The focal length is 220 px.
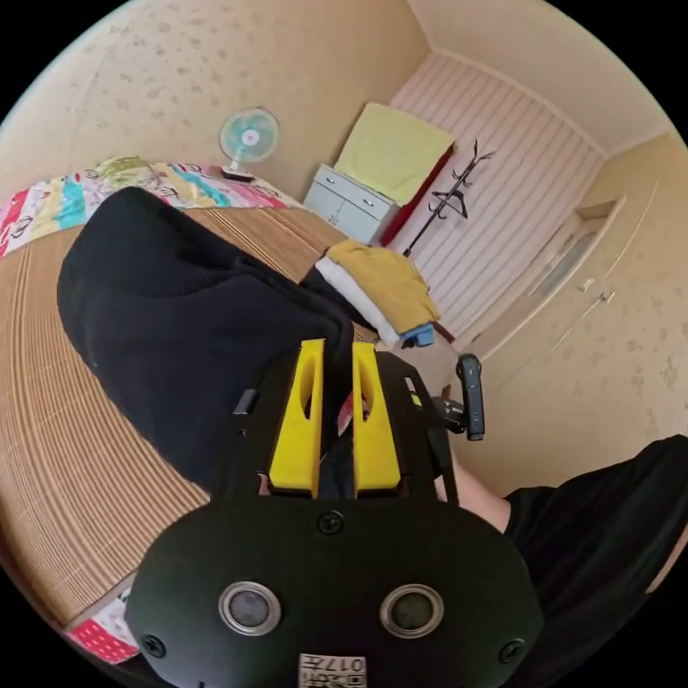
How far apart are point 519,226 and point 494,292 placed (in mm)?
980

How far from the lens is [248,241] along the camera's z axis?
0.838 m

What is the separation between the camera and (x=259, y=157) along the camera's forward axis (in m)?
1.339

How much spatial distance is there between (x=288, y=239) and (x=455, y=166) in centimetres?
259.1

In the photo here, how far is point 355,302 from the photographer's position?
2.574ft

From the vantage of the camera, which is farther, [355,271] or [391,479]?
[355,271]

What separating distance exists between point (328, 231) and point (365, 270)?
780 mm

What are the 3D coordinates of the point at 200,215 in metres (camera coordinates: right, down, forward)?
(-0.656, -0.590, 0.808)

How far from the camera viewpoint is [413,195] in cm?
224.9

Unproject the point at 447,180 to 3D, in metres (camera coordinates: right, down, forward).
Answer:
(1.307, -2.048, 2.222)

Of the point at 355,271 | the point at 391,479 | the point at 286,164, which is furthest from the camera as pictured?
the point at 286,164

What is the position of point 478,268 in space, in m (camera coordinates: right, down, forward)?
(1.841, -1.043, 2.678)

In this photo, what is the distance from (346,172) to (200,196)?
2152 millimetres

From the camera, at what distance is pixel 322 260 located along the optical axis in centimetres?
80.5

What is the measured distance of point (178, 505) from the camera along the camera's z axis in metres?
0.222

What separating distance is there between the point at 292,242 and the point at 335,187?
6.385 feet

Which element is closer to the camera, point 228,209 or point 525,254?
point 228,209

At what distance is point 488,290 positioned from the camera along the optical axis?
2.732 meters

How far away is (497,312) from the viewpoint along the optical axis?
2.699 m

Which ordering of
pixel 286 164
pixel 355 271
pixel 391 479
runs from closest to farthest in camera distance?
pixel 391 479
pixel 355 271
pixel 286 164

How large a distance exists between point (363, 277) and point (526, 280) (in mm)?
2925

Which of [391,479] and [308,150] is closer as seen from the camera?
[391,479]

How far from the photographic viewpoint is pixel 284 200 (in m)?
1.423
